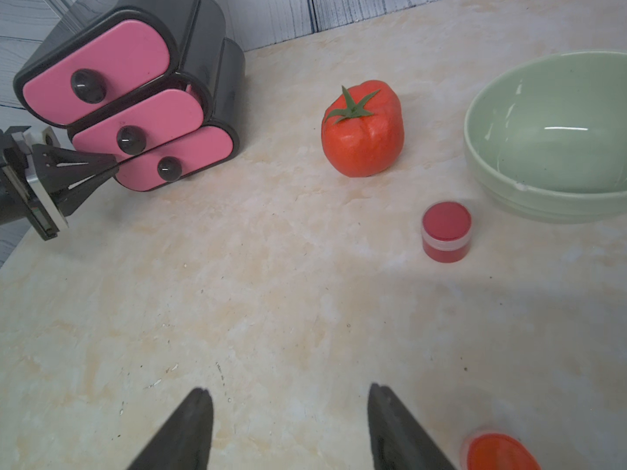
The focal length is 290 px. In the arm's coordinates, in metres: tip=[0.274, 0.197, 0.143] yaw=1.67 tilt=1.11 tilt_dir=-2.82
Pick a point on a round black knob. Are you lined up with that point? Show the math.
Round black knob: at (85, 81)
Going straight down, the gripper lands at: (370, 416)
Offset right in the picture ≈ -0.210 m
Offset up in the picture ≈ 0.254 m
Picture right, in the arm's axes = (cos(yaw), sin(yaw)) = (cos(1.67), sin(1.67)) = (-0.099, 0.995)
Picture up, in the arm's axes = (-sin(yaw), cos(yaw)) = (-0.995, -0.099)
Move = offset right × picture right + offset up × picture up = -0.210 × (-0.099, 0.995) + 0.254 × (-0.995, -0.099) = (-0.232, -0.234) m
Target = tip + move = (0.274, 0.197) + (-0.232, -0.234) = (0.042, -0.037) m
Distance to move = √((-0.232)² + (-0.234)²) = 0.330 m
Lined up (within 0.02 m)? 0.330 ≥ 0.02, so no
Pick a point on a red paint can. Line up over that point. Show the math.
Red paint can: at (446, 221)
Going straight down, the gripper lands at: (370, 416)
Offset right in the picture ≈ 0.073 m
Offset up in the picture ≈ 0.106 m
Picture right, in the arm's axes = (cos(yaw), sin(yaw)) = (cos(1.67), sin(1.67)) = (-0.099, 0.995)
Picture up, in the arm's axes = (-sin(yaw), cos(yaw)) = (-0.995, -0.099)
Move = offset right × picture right + offset up × picture up = 0.073 × (-0.099, 0.995) + 0.106 × (-0.995, -0.099) = (-0.113, 0.062) m
Target = tip + move = (0.274, 0.197) + (-0.113, 0.062) = (0.161, 0.259) m
Distance to move = √((-0.113)² + 0.062²) = 0.129 m
Lined up already (within 0.02 m)? 0.129 ≥ 0.02, so no
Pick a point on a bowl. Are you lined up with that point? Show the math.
Bowl: at (591, 128)
Going straight down, the gripper lands at: (370, 416)
Offset right in the picture ≈ 0.179 m
Offset up in the picture ≈ 0.157 m
Picture right, in the arm's axes = (cos(yaw), sin(yaw)) = (cos(1.67), sin(1.67)) = (-0.099, 0.995)
Picture up, in the arm's axes = (-sin(yaw), cos(yaw)) = (-0.995, -0.099)
Move = offset right × picture right + offset up × picture up = 0.179 × (-0.099, 0.995) + 0.157 × (-0.995, -0.099) = (-0.174, 0.163) m
Target = tip + move = (0.274, 0.197) + (-0.174, 0.163) = (0.100, 0.360) m
Distance to move = √((-0.174)² + 0.163²) = 0.238 m
Lined up (within 0.02 m)? 0.238 ≥ 0.02, so no
